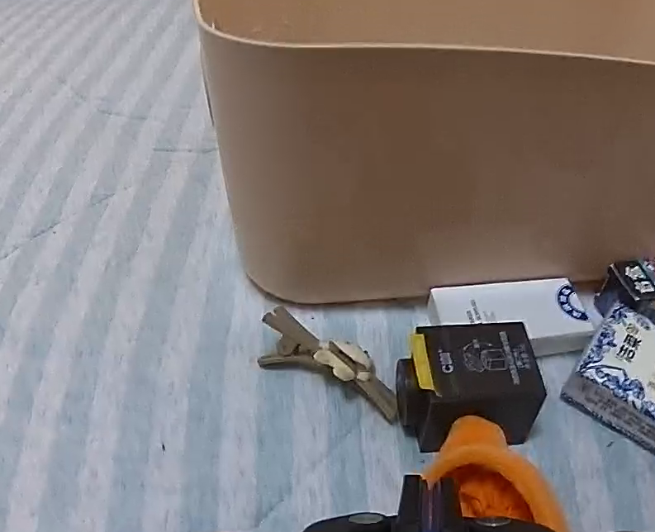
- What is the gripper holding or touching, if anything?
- an orange, loop-shaped object
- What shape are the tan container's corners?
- rounded
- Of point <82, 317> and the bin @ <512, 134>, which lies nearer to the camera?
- the bin @ <512, 134>
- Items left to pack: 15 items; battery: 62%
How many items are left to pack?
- There are 15 items left to pack.
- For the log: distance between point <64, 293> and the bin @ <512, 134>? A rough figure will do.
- 190 mm
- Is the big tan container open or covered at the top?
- open
